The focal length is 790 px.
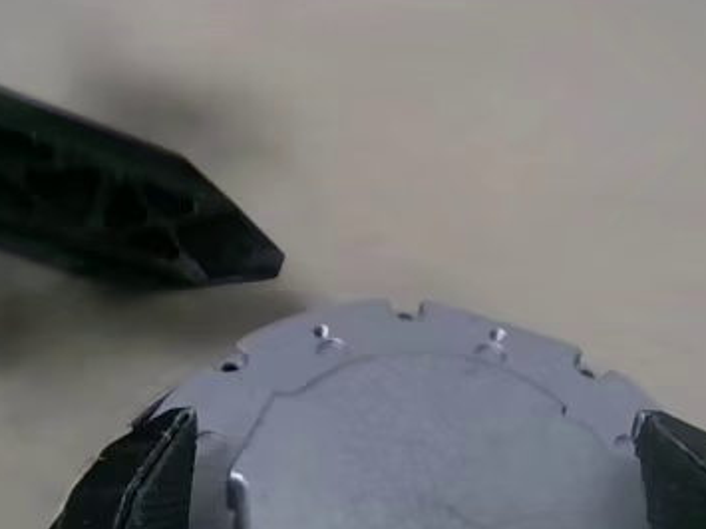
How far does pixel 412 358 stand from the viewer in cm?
11.7

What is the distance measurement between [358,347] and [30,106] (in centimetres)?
7.1

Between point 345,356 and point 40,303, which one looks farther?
point 40,303

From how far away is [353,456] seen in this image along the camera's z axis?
0.10m

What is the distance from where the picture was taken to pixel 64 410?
159mm

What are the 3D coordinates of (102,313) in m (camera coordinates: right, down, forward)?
(-0.056, 0.011, 0.173)

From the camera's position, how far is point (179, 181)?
14.6cm

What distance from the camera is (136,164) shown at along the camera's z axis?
0.466 feet

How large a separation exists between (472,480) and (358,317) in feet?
0.11

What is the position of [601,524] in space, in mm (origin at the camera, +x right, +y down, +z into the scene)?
(32, 33, 99)

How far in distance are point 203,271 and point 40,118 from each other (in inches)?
1.64

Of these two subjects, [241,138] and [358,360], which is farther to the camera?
[241,138]

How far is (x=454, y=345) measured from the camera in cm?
12.2

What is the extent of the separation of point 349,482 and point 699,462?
4.2 centimetres

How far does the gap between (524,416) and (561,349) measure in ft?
0.06

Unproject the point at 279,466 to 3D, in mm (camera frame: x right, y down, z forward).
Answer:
(-10, 27, 103)

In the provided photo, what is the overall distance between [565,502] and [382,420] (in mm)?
26

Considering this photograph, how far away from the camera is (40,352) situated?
166 millimetres

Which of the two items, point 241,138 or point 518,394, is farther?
point 241,138

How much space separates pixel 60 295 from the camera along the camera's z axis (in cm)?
17.4

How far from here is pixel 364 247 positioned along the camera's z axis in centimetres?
19.2
